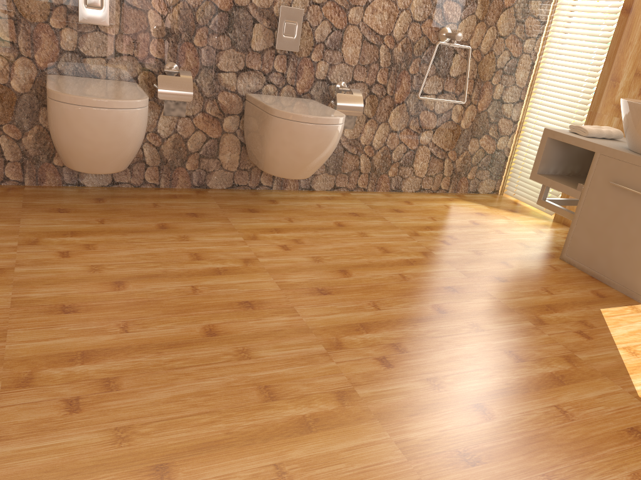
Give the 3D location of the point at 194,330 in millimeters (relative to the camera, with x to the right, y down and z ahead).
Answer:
(-370, 265, 1628)

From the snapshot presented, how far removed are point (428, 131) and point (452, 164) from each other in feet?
0.98

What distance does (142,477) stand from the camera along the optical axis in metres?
1.10

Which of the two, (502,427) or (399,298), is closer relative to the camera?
(502,427)

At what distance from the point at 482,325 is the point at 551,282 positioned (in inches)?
25.8

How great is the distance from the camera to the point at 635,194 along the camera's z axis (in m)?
2.35

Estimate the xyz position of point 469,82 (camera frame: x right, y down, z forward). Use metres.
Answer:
(0.87, -0.93, 3.25)

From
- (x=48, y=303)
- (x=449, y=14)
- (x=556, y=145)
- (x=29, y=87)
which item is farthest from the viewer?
(x=449, y=14)

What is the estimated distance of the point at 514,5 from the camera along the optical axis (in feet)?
10.4

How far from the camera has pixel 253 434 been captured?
1265mm

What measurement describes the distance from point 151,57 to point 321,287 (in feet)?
4.42

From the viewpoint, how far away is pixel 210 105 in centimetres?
269

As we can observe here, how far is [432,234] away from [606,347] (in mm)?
1026

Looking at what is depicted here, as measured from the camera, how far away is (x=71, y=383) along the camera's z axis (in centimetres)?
133

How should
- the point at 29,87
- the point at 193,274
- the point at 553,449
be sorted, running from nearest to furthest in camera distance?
the point at 553,449 → the point at 193,274 → the point at 29,87

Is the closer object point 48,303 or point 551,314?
point 48,303

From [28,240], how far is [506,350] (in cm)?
171

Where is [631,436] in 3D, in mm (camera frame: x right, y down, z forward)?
(824, 522, 1472)

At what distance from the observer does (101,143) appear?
6.95ft

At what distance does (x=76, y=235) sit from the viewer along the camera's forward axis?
2.11 meters

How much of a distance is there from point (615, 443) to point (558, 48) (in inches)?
101

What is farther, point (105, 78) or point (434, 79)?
point (434, 79)

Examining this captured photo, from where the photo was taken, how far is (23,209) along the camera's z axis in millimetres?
2267
